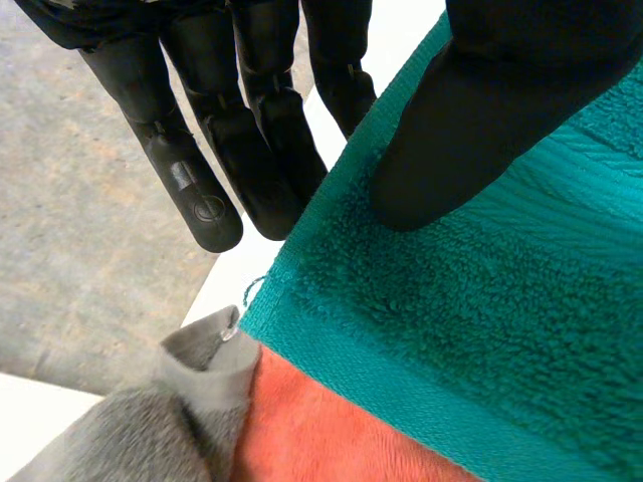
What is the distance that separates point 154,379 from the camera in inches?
9.18

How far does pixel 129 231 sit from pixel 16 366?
0.211 meters

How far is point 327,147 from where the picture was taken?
436 millimetres

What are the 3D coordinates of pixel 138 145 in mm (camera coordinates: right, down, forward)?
(-231, -125, 492)

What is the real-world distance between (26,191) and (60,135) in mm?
76

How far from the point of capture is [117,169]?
486mm

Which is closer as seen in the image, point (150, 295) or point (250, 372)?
point (250, 372)

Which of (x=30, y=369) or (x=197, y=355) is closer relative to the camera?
(x=197, y=355)

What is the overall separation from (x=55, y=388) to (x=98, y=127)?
328 millimetres

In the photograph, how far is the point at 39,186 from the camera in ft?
1.489

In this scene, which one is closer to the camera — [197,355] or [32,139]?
[197,355]

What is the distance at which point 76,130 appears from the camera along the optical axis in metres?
0.459

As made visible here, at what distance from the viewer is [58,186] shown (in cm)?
46.2

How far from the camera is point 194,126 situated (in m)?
0.517

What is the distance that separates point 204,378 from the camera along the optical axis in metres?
0.228

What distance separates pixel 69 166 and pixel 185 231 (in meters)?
0.155

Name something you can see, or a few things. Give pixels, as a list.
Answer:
- orange towel [322, 433]
- grey cloth [152, 423]
- green towel [482, 332]

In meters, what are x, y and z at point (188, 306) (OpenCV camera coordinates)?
(-0.192, 0.089, 0.562)
